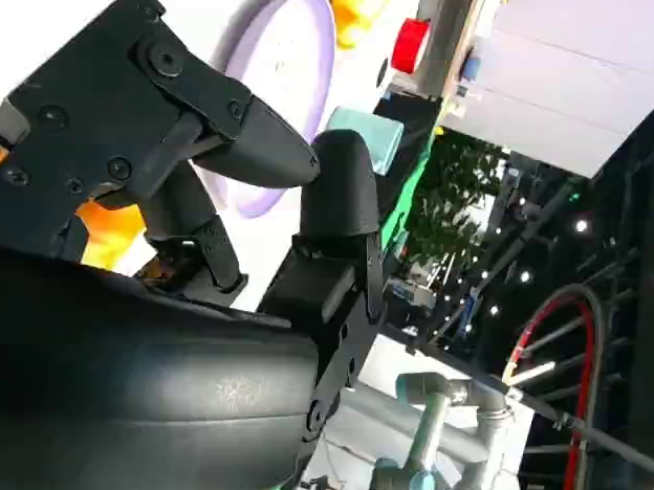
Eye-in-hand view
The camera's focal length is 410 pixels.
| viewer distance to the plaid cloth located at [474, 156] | no plaid cloth visible |
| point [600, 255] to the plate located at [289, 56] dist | 4.43 m |
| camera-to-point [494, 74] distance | 2.10 m |
